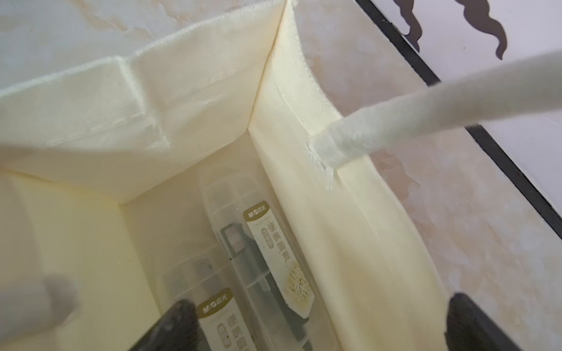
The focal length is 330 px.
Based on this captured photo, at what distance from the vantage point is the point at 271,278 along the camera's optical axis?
0.755 ft

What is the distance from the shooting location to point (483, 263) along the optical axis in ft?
0.916

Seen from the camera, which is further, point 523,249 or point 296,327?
point 523,249

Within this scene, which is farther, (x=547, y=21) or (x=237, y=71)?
(x=547, y=21)

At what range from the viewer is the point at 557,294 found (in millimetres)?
289

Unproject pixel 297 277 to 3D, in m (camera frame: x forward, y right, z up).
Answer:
(0.229, 0.012, -0.063)

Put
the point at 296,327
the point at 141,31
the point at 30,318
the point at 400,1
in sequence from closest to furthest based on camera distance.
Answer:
the point at 30,318 < the point at 296,327 < the point at 141,31 < the point at 400,1

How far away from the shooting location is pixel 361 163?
0.394 feet

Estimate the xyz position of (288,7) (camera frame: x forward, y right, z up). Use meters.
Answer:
(0.113, 0.003, 0.057)

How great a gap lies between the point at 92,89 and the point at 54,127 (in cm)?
1.7

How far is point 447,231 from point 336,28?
0.203 meters

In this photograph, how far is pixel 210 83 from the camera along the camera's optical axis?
135 millimetres

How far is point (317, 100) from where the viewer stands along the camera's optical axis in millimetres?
117

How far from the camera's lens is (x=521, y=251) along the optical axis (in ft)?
0.952

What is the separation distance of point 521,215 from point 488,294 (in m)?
0.086

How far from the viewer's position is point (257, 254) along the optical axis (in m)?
0.234

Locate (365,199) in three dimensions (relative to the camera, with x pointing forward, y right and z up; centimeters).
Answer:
(12.9, 3.4, -0.8)

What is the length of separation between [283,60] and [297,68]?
11 mm

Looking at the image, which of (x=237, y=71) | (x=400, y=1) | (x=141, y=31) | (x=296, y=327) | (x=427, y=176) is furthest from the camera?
(x=400, y=1)

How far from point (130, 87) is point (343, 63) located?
8.77 inches

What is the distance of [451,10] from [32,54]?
355 millimetres

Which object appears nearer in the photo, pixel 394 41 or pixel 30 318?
pixel 30 318

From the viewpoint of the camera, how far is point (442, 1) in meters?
0.296
